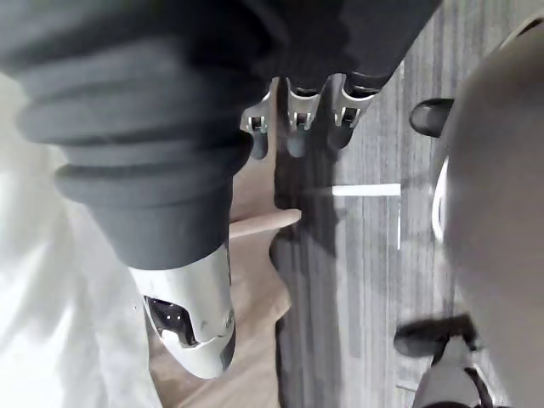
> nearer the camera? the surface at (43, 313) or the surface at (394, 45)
The surface at (394, 45).
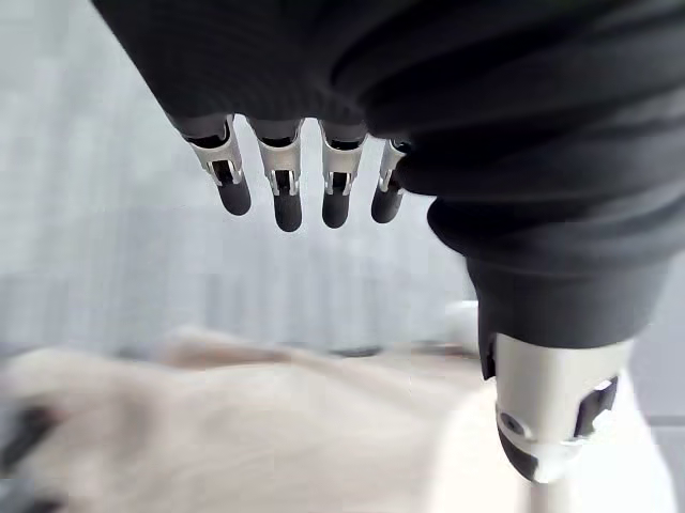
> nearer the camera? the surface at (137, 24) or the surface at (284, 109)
The surface at (137, 24).
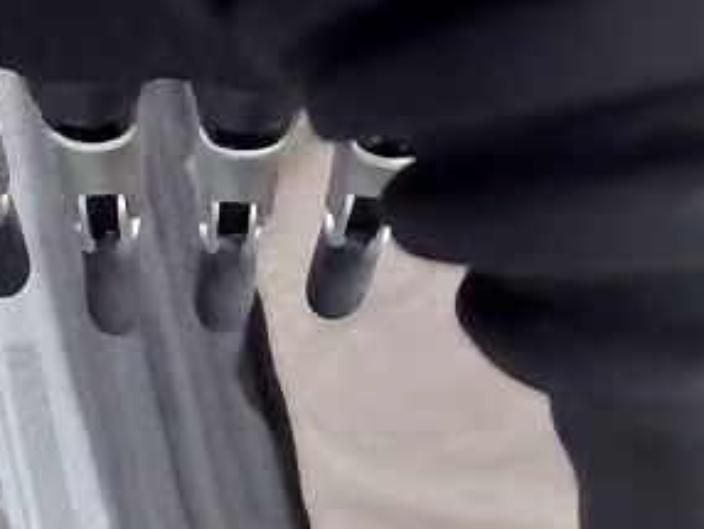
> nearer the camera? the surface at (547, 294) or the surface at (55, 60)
The surface at (547, 294).
